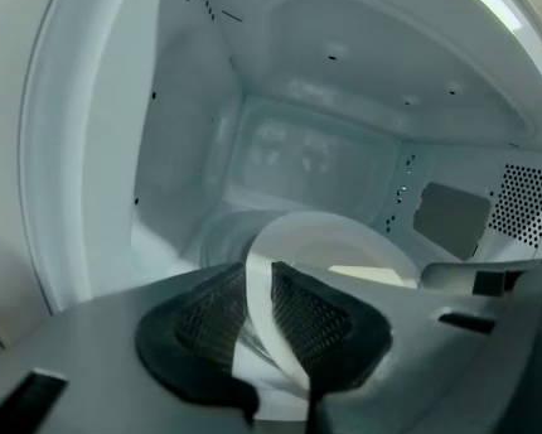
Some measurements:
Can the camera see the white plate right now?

Yep.

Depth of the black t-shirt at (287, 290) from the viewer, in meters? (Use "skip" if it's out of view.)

skip

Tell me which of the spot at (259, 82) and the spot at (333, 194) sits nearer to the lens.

The spot at (259, 82).

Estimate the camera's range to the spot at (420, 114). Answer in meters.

Roughly 0.177 m.

